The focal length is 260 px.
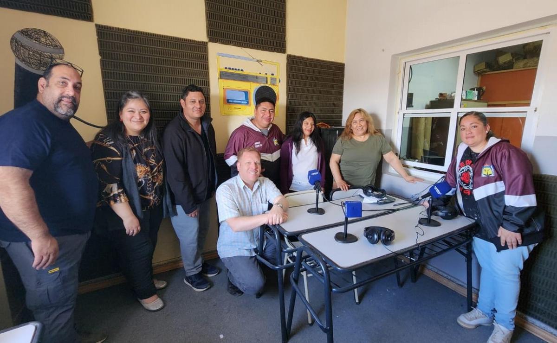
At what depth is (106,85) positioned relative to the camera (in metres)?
2.07

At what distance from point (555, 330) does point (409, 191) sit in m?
1.36

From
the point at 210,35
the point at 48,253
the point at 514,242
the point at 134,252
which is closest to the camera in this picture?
the point at 48,253

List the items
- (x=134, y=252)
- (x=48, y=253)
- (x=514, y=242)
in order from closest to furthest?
(x=48, y=253)
(x=514, y=242)
(x=134, y=252)

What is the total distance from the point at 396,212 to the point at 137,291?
2116 millimetres

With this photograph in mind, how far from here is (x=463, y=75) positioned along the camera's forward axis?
2.25m

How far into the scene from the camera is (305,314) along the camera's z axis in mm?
2000

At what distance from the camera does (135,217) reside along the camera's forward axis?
183 centimetres

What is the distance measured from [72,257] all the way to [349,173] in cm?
226

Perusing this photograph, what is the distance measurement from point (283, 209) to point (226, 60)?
1633mm

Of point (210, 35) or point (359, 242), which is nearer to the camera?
point (359, 242)

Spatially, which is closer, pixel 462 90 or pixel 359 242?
pixel 359 242

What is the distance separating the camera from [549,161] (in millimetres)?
1734

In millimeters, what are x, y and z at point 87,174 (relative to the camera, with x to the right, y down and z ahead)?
(-1120, 18, 1504)

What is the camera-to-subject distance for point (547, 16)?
166cm

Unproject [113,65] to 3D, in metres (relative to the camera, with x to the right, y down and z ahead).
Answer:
(-1.34, -0.86, 2.08)

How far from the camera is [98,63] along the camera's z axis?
2035mm

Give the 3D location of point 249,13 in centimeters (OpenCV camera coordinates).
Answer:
(-29, -160, 258)

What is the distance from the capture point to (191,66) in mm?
2375

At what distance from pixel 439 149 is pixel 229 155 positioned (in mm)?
2041

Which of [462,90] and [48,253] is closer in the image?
[48,253]

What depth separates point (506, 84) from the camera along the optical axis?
2.04m

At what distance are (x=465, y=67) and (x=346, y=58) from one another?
52.9 inches
